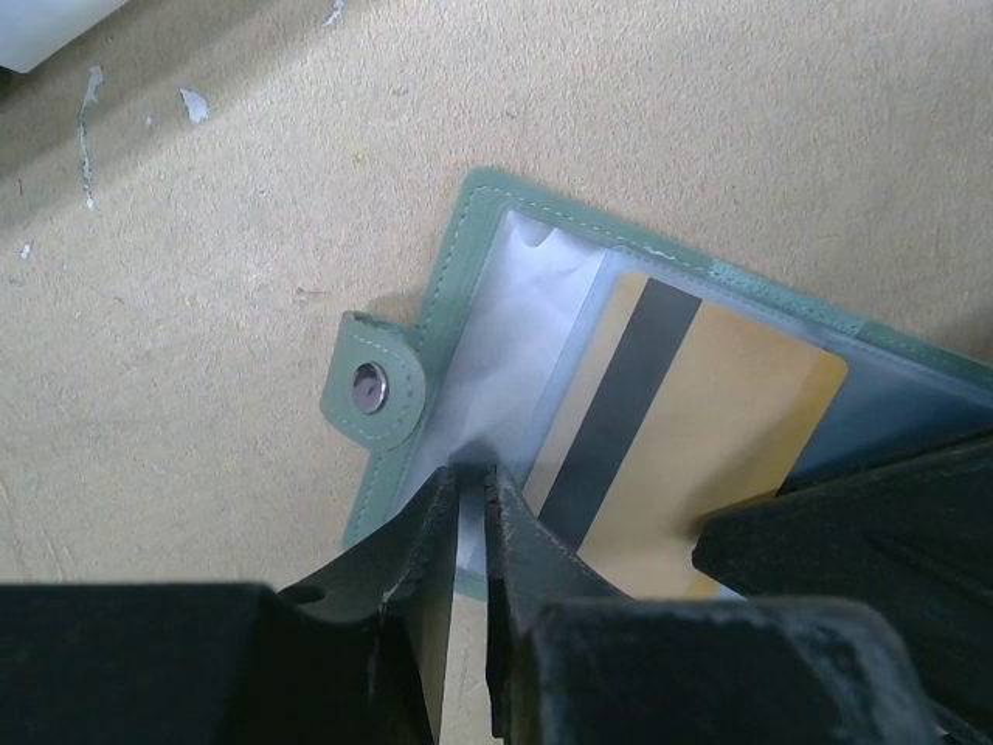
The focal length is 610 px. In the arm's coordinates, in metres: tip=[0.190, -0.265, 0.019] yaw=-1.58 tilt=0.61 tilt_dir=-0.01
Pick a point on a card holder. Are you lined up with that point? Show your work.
Card holder: pixel (467, 387)
Spot straight below the gripper: (472, 469)
Error right in the picture ≈ 0.000 m
Error up in the picture ≈ 0.022 m
Picture right, in the arm's axes = (cos(yaw), sin(yaw)) = (cos(-1.58), sin(-1.58)) = (-0.009, -1.000)
Picture up, in the arm's axes = (-sin(yaw), cos(yaw)) = (1.000, -0.009)
Move = error right · picture right + error up · picture up = 0.000 · (-0.009, -1.000) + 0.022 · (1.000, -0.009) = (0.022, 0.000) m
New position = tip + move = (0.190, -0.265) + (0.022, 0.000) = (0.212, -0.265) m
Distance to move = √(0.022² + 0.000²) = 0.022 m
Lined up (within 0.02 m)? 0.022 ≥ 0.02, so no
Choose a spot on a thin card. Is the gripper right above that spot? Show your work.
Thin card: pixel (694, 404)
Spot straight below the gripper: (472, 469)
Error right in the picture ≈ 0.054 m
Error up in the picture ≈ 0.018 m
Picture right, in the arm's axes = (cos(yaw), sin(yaw)) = (cos(-1.58), sin(-1.58)) = (-0.009, -1.000)
Picture up, in the arm's axes = (-sin(yaw), cos(yaw)) = (1.000, -0.009)
Move = error right · picture right + error up · picture up = 0.054 · (-0.009, -1.000) + 0.018 · (1.000, -0.009) = (0.018, -0.054) m
New position = tip + move = (0.190, -0.265) + (0.018, -0.054) = (0.208, -0.319) m
Distance to move = √(0.018² + (-0.054)²) = 0.057 m
Lined up (within 0.02 m)? 0.057 ≥ 0.02, so no
